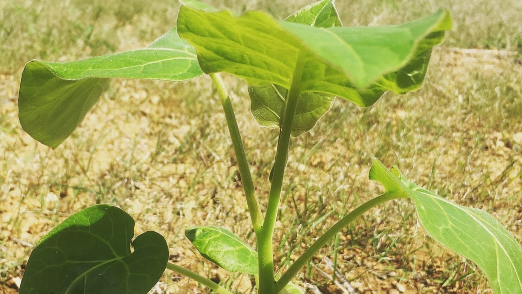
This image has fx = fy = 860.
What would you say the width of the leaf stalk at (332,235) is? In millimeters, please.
Something like 6 millimeters.
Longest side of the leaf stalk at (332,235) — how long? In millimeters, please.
It comes to about 97 millimeters.
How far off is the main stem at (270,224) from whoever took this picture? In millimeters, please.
Around 546 millimeters.
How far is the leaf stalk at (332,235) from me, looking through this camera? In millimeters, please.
Looks like 548 millimeters.
